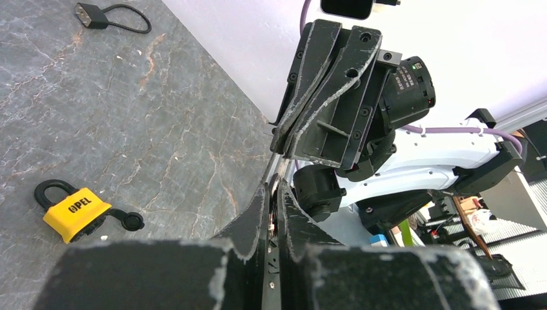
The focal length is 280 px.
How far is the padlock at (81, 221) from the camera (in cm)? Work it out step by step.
Real size ≈ 4.9 cm
Endpoints: (72, 241), (95, 195)
Apparent size = √((95 − 72)² + (241 − 195)²) = 51 px
Distance from the camera = focal length × real size ÷ apparent size = 280 × 4.9 ÷ 51 = 26.9 cm
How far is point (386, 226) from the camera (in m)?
0.825
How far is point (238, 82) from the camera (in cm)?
71.2
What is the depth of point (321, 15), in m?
0.606
